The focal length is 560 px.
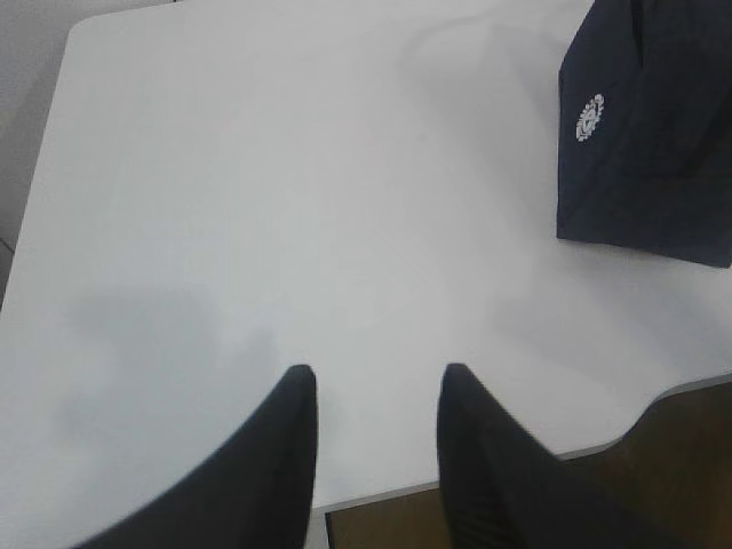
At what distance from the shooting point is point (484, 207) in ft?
1.484

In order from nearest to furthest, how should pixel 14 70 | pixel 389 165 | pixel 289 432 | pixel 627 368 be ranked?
pixel 289 432
pixel 627 368
pixel 389 165
pixel 14 70

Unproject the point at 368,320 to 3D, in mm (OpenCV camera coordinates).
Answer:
(2, 45, 394)

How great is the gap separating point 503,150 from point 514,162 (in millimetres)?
18

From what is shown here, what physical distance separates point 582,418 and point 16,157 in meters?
0.658

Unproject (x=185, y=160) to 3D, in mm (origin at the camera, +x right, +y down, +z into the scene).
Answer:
(-165, -87, 516)

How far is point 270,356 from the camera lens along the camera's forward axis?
1.258 feet

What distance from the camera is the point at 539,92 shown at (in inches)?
21.25

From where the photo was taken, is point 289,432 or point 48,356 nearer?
point 289,432

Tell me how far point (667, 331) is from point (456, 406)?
33.0 centimetres

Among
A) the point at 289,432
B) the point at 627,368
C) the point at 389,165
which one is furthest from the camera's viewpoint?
the point at 389,165

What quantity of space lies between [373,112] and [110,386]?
0.328 metres

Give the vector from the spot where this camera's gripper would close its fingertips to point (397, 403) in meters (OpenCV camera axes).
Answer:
(0.017, 0.057, 0.235)

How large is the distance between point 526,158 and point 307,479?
0.426 meters

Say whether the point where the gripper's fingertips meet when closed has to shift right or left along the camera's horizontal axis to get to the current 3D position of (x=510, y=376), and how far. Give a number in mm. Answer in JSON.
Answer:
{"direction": "right", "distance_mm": 90}

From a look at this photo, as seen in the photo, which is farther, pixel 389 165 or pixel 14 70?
pixel 14 70

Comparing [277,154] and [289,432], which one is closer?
[289,432]

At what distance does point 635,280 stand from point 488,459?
361mm

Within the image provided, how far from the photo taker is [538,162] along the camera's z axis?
1.572 feet

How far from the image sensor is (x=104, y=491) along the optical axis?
33.6cm

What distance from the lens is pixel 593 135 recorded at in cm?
37.8

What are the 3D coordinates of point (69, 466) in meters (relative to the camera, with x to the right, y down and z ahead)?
(-0.182, 0.128, 0.347)

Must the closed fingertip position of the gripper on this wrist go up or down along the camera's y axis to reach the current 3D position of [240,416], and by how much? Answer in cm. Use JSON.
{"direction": "down", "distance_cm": 6.7}

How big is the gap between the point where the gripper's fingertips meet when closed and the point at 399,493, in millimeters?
232

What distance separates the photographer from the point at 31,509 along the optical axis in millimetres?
332

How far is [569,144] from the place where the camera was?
1.407ft

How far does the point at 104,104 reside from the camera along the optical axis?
579 millimetres
